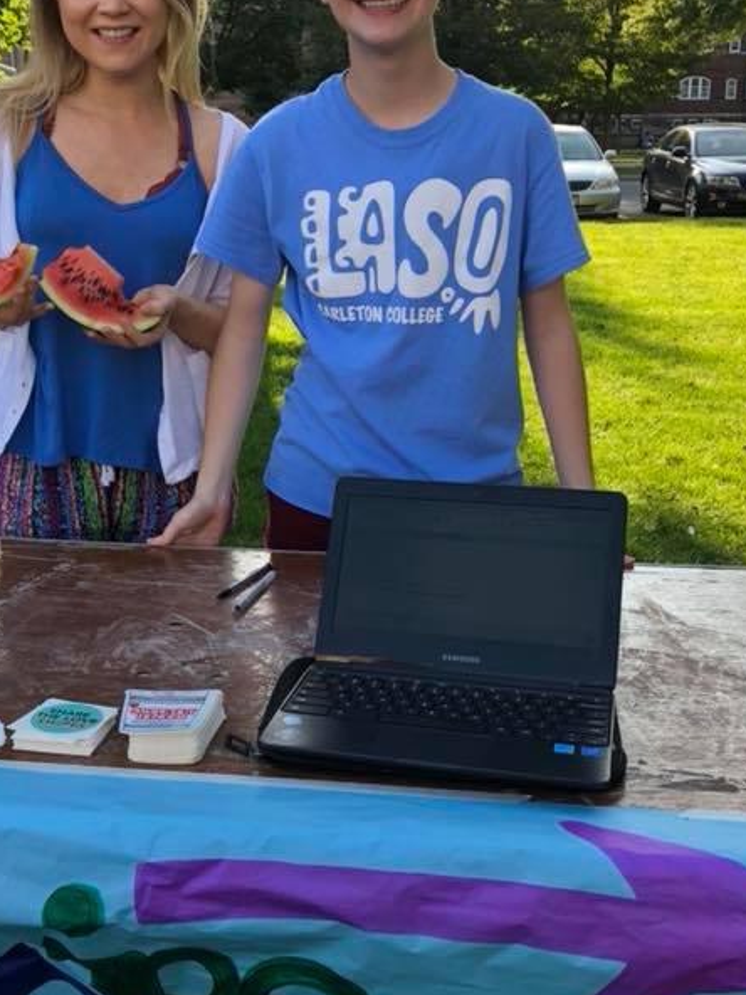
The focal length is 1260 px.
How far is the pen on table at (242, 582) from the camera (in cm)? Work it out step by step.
Edges: (217, 600), (273, 565)
True size ≈ 12.6 cm
Size in the image = √((273 - 217)² + (600 - 565)²) = 66 px
Depth = focal length × true size / size in the image = 1260 × 12.6 / 66 = 240.5 cm
